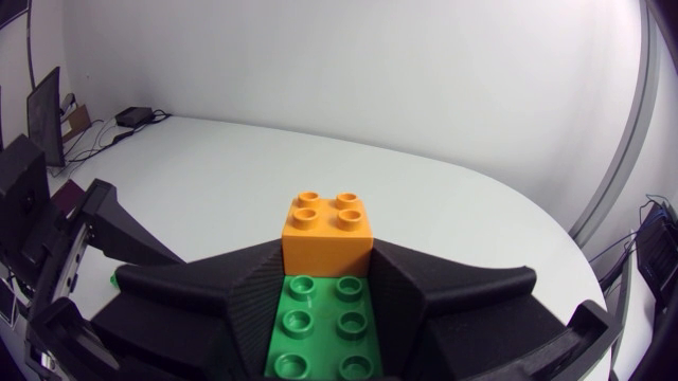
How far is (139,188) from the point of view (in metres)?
0.491

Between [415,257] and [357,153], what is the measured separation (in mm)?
595

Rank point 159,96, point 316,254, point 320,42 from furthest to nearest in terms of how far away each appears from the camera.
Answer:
point 159,96
point 320,42
point 316,254

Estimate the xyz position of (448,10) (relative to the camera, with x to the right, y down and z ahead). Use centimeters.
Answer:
(28.3, -40.3, 42.1)

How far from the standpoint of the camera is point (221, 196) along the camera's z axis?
49.3 cm

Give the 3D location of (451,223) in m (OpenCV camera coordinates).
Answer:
(0.253, 0.095, 0.452)

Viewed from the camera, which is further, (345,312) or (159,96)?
(159,96)

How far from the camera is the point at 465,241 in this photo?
413 mm

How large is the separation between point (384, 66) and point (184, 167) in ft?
1.950

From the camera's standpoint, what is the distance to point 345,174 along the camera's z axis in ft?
1.897

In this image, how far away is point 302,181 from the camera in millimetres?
546

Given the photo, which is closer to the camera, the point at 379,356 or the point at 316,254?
the point at 379,356

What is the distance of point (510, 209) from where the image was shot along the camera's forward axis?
48.8 cm

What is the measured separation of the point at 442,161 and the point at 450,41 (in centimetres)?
34.8

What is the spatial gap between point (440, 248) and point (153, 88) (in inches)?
48.83

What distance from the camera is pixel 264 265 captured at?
63 mm

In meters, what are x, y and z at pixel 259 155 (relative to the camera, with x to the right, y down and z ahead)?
(-0.193, -0.063, 0.633)

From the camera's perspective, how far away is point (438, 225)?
17.64 inches

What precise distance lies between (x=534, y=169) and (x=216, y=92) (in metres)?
1.104

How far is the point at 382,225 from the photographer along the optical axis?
17.63 inches

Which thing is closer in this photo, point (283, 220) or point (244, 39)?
point (283, 220)

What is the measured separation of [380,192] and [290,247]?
18.15 inches

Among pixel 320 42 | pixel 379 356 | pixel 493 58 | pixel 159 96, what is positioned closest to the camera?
pixel 379 356
